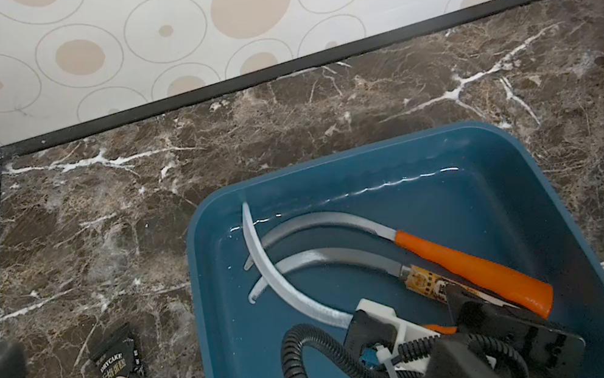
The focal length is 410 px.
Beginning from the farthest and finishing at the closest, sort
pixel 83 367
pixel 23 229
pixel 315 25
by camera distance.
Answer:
pixel 315 25
pixel 23 229
pixel 83 367

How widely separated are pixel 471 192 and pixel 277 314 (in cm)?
25.0

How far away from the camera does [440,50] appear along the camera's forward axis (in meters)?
0.581

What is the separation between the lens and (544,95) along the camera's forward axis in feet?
1.838

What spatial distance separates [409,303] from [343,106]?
0.756 feet

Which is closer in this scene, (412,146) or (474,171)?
(412,146)

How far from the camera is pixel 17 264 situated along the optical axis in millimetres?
458

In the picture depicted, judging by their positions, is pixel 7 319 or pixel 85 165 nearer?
pixel 7 319

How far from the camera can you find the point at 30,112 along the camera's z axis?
499mm

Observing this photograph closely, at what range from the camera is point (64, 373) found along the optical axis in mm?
424

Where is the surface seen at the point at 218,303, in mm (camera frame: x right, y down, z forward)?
(-92, 111, 442)

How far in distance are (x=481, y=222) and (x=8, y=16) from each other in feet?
1.809

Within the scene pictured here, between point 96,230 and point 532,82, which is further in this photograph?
point 532,82

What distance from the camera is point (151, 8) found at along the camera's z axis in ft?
1.430

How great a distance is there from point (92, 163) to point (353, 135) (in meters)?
0.343

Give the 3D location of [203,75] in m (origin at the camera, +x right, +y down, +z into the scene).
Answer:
(-0.144, -0.154, 0.561)

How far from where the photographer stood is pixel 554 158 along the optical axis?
20.89 inches

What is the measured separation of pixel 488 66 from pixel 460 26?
0.231 feet

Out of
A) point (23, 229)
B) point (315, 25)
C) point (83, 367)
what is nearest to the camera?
point (83, 367)

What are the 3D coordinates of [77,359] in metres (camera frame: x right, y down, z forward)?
(-0.243, 0.171, 0.429)

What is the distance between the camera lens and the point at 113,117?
54.7cm

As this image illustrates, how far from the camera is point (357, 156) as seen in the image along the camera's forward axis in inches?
17.96

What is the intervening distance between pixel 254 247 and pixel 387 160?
171 millimetres
